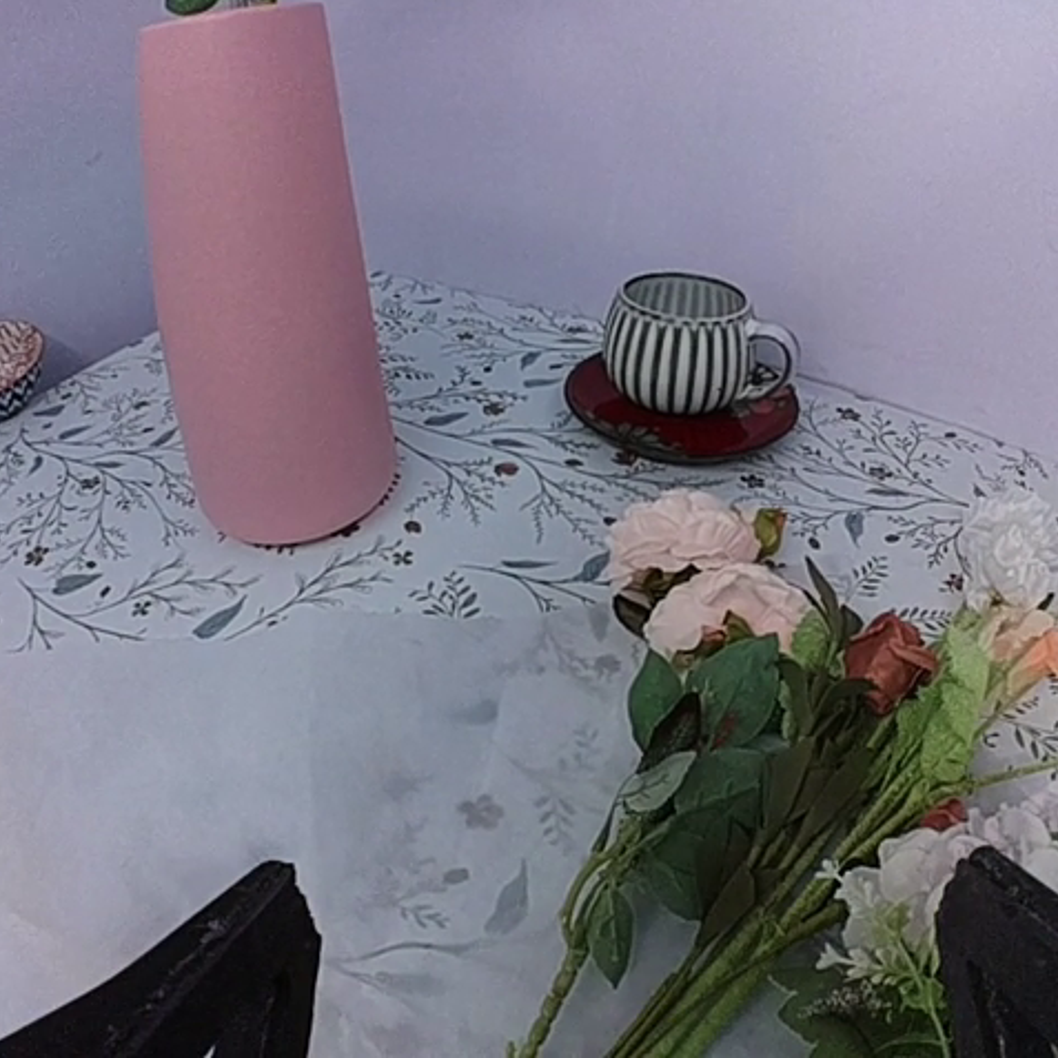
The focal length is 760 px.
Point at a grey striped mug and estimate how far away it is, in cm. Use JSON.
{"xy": [682, 331], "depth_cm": 44.6}
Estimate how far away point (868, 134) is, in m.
0.449
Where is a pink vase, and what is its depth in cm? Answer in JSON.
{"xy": [256, 249], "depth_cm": 29.0}
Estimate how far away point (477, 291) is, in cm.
68.7
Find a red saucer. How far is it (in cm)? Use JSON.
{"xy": [739, 431], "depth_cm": 47.8}
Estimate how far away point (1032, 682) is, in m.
0.307
